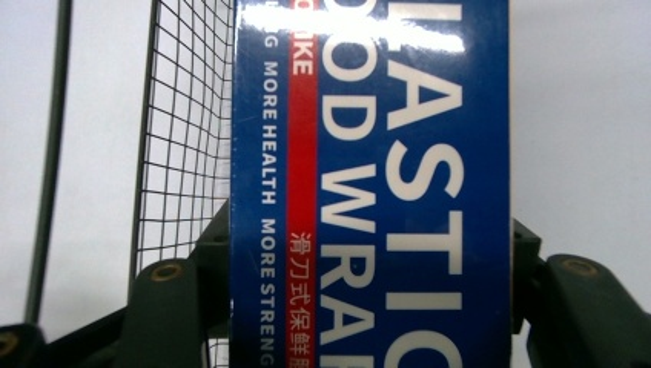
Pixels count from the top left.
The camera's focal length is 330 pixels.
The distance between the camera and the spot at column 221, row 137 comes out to 8.9 inches.
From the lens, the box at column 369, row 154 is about 2.2 inches away.
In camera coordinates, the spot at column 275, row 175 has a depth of 2.2 inches.
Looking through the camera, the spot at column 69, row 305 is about 9.5 inches away.
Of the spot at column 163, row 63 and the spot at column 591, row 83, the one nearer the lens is the spot at column 591, row 83.
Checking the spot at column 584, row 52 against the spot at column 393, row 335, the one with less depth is the spot at column 393, row 335.
